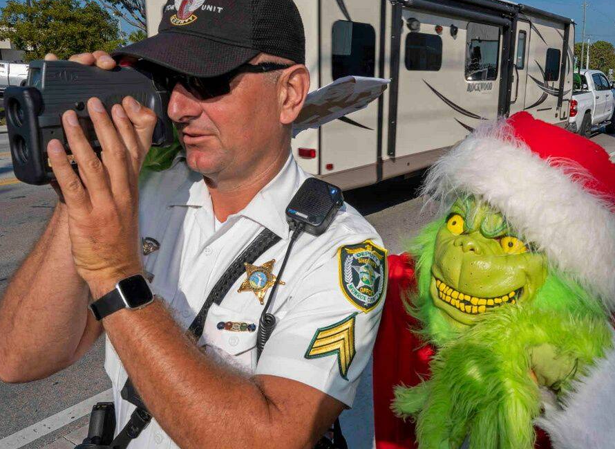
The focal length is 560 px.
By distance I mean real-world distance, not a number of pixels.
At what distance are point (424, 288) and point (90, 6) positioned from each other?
80.0ft

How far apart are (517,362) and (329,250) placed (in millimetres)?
527

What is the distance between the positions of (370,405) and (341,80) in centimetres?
204

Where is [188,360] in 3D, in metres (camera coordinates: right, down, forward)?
(-0.22, 0.26, 1.06)

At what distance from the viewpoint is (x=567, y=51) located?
1271 centimetres

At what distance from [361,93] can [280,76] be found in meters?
0.71

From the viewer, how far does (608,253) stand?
54.2 inches

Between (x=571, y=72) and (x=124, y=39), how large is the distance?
2001 centimetres

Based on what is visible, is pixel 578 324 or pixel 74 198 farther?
pixel 578 324

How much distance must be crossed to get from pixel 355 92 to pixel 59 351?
126 cm

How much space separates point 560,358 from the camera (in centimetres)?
129

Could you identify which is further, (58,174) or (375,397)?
(375,397)

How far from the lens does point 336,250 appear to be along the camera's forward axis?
4.26 feet

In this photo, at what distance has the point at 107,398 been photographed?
3438mm

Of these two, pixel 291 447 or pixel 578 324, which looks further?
pixel 578 324

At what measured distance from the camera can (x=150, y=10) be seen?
713 cm

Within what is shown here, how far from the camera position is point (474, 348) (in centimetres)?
139

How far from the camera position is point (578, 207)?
4.63 ft

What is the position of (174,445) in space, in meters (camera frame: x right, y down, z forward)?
(-0.31, 0.52, 1.32)

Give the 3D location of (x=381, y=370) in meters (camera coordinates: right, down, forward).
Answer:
(0.23, 0.46, 1.74)

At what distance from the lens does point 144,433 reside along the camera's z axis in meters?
1.39

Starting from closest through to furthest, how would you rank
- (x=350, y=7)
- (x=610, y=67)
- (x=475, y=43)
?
(x=350, y=7) < (x=475, y=43) < (x=610, y=67)

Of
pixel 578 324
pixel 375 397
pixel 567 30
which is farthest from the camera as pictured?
pixel 567 30
